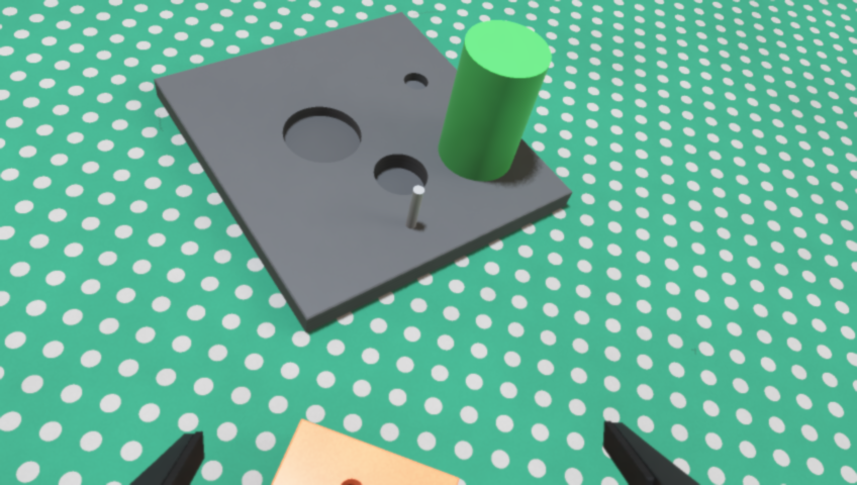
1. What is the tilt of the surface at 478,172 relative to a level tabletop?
90 deg.
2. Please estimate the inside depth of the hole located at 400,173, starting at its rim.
8 millimetres.
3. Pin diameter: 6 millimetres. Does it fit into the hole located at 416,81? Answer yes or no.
Yes.
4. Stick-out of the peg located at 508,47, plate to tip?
54 millimetres.
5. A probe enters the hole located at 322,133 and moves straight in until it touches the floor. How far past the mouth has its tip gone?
5 millimetres.
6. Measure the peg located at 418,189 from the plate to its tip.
20 millimetres.
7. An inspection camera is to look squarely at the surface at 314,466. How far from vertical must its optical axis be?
0 deg.
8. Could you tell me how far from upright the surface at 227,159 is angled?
90 deg.
